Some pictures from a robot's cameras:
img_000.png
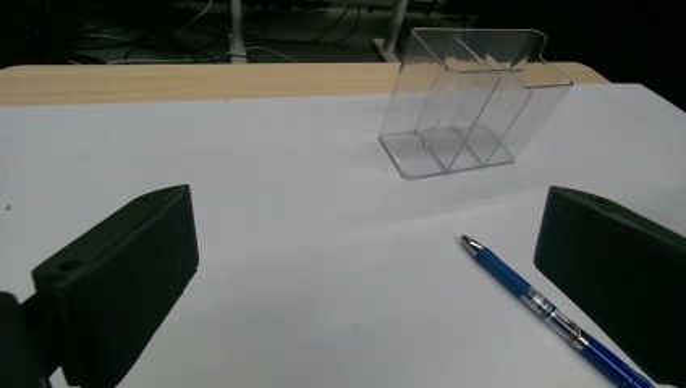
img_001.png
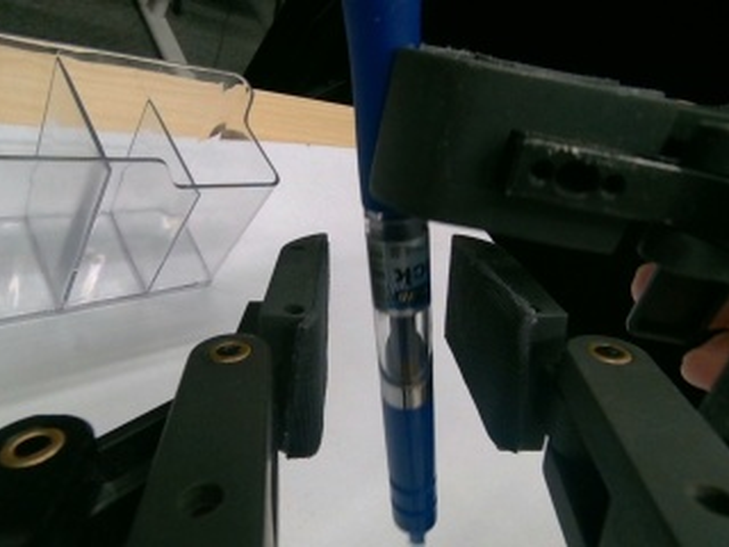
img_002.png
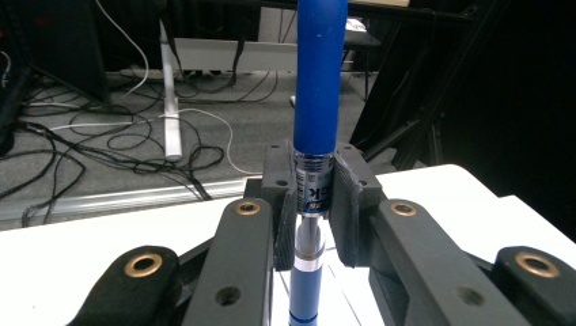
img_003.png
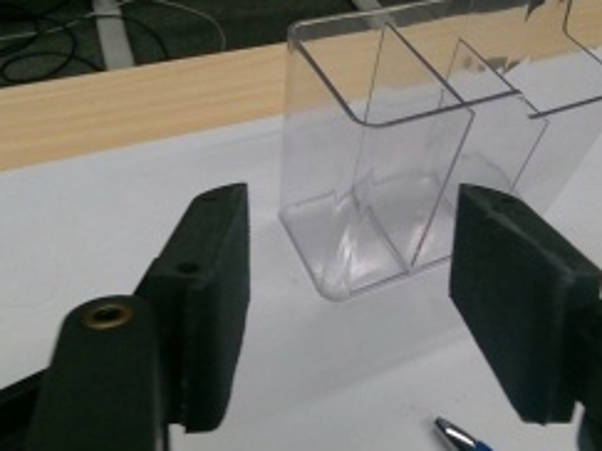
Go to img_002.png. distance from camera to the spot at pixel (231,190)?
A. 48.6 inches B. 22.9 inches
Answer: A
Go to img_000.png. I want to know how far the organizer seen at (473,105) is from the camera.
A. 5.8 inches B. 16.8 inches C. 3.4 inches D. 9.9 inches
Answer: D
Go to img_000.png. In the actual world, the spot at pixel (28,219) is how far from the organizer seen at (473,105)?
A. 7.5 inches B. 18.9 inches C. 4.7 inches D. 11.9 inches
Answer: D
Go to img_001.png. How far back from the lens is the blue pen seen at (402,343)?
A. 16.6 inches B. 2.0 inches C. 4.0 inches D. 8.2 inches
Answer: C
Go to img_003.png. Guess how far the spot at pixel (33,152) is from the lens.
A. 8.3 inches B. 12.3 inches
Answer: B
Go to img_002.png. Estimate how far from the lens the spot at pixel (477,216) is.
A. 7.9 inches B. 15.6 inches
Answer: B
